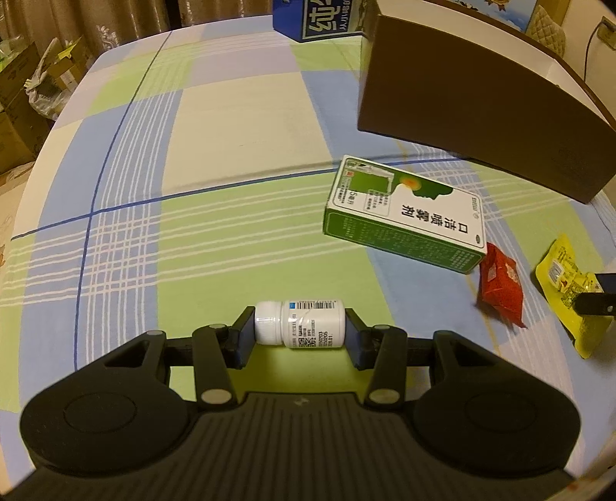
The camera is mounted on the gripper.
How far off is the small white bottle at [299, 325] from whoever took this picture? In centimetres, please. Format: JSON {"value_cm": 13.8}
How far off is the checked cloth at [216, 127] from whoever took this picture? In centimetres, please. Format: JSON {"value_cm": 25.5}
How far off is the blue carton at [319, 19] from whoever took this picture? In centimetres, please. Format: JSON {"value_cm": 33.8}
